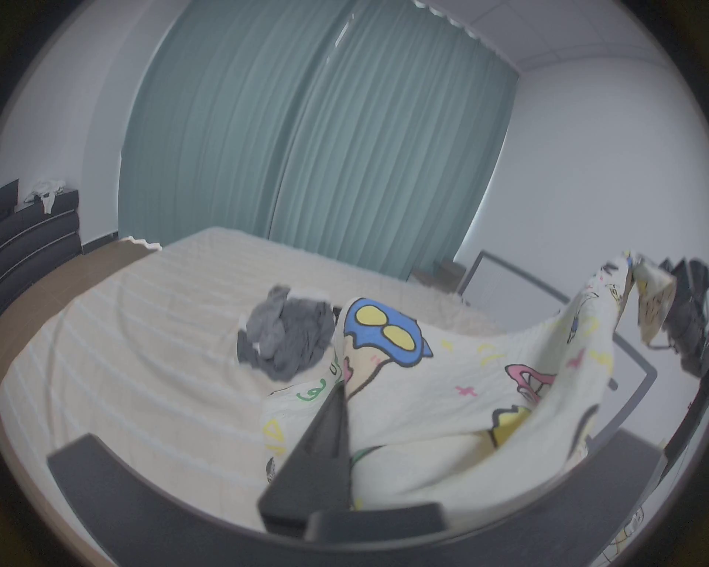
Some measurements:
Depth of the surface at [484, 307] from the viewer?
Roughly 124 cm from the viewpoint.
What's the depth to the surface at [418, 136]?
Somewhere near 122 cm.
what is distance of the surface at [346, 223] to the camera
About 144 cm from the camera.
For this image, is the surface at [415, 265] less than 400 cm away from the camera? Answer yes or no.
Yes
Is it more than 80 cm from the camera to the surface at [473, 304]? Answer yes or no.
Yes
